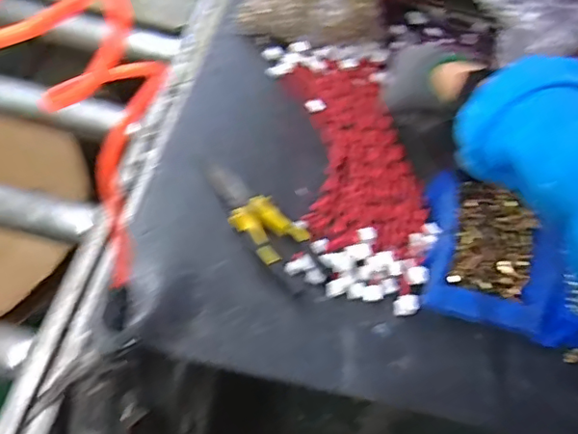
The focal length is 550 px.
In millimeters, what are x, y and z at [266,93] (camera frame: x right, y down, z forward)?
(-28, -154, 690)

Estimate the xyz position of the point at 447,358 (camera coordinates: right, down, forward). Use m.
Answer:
(0.149, 0.133, 0.522)

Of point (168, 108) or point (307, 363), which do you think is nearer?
point (307, 363)

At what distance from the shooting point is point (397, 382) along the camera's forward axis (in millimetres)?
515

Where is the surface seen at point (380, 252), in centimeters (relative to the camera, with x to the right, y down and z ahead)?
(9.4, 3.6, 57.1)

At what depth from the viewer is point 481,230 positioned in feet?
1.800

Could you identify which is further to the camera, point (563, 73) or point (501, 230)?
point (501, 230)

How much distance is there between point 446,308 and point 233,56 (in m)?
0.414

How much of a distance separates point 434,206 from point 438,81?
0.137 metres

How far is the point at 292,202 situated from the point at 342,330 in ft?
0.508

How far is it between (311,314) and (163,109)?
306mm

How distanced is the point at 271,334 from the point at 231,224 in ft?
0.403

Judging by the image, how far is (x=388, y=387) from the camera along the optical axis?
1.683 feet

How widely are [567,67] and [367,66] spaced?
314 mm

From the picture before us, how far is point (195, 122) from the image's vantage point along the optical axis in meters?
0.654

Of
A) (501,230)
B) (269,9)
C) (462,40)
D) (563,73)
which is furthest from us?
(462,40)

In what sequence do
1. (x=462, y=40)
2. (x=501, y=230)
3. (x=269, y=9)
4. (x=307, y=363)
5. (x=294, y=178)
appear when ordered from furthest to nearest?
1. (x=462, y=40)
2. (x=269, y=9)
3. (x=294, y=178)
4. (x=501, y=230)
5. (x=307, y=363)

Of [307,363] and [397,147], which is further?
[397,147]

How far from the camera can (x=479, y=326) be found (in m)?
0.529

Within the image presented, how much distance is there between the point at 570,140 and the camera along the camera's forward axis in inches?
15.10

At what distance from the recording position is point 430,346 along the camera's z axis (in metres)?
0.530

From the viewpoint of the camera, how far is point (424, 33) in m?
0.802

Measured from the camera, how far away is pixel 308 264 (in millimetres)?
557
